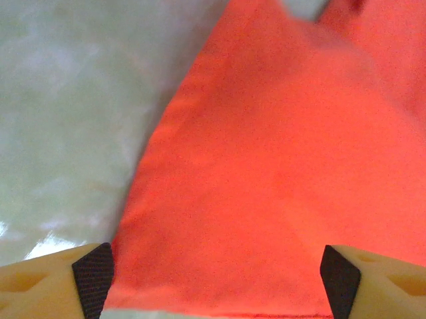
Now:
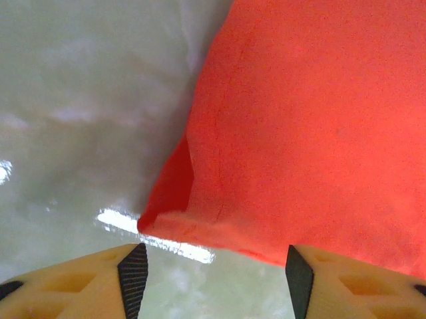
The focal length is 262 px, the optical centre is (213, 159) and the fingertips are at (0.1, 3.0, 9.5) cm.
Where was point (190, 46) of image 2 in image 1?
[129, 166]
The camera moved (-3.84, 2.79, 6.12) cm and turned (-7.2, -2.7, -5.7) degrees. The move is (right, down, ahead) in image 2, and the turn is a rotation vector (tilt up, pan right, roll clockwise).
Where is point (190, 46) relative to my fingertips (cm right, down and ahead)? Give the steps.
Match in image 1: (129, 166)
Lens distortion: small
Without the rotation = (129, 166) rotated by (7.2, 2.7, 5.7) degrees = (143, 125)
Parallax in y = 125 − 46 = 79 px
Pixels from centre = 125 − 159 = -34 px
Depth = (focal length × move down − pixels from centre × move ahead) / parallax = (262 × 2.79 − (-34) × 6.12) / 79 = (730.98 − (-208.08)) / 79 = 939.06 / 79 = 11.9 cm
Right of the camera = (x − centre x) × depth / focal length = (190 − 213) × 11.9 / 262 = -1.0 cm
Down from the camera = (y − centre y) × depth / focal length = (46 − 159) × 11.9 / 262 = -5.1 cm
From the fingertips = (right, down, depth) − fingertips = (-1.0, -5.1, 11.9) − (0.1, 3.0, 9.5) = (-1.1, -8.1, 2.4) cm
Between the fingers? no
